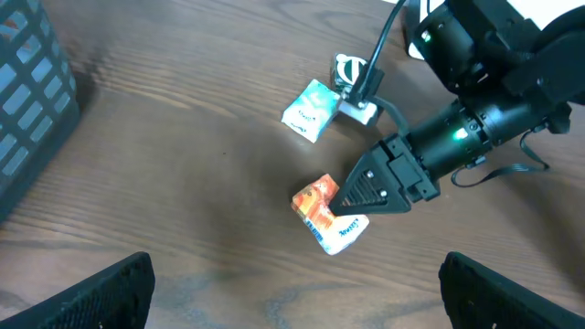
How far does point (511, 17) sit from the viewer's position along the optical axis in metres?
0.23

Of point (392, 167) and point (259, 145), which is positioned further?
point (259, 145)

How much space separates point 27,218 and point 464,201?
0.50 meters

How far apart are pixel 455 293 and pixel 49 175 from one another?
0.38m

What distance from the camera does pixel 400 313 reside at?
1.030ft

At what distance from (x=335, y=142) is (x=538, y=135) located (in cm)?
35.8

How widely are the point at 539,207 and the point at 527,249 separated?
75 mm

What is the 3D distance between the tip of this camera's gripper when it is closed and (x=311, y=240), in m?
0.24

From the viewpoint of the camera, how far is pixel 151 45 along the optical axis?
1.356 ft

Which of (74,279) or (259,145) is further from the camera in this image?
(259,145)

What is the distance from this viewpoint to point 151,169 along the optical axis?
33.2cm

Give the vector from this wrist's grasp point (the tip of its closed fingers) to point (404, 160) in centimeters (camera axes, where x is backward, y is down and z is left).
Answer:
(-15.7, -3.8, -9.4)

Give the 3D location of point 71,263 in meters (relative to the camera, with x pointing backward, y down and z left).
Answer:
(-0.277, 0.093, 0.211)

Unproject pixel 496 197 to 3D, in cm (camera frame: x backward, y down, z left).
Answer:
(-40.8, 4.5, -28.0)

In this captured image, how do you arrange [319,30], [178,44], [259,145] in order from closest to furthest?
[259,145]
[178,44]
[319,30]

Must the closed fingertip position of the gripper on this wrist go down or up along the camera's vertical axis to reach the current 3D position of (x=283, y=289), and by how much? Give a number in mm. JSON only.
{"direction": "down", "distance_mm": 93}

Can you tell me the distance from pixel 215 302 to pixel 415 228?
0.24 m

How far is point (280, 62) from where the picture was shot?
1.460 ft

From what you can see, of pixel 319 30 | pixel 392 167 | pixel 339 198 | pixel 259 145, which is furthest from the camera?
pixel 319 30

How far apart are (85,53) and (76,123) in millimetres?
113

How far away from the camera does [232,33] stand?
1.491 feet

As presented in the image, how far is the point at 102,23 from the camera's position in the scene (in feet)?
1.36

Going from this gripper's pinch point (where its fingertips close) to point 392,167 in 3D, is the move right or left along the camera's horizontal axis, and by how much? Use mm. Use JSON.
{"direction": "right", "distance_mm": 86}

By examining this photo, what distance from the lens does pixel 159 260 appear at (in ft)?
0.96

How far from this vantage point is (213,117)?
0.38 metres

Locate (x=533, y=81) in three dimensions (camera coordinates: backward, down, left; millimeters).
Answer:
(-202, -58, -164)

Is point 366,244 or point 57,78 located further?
point 366,244
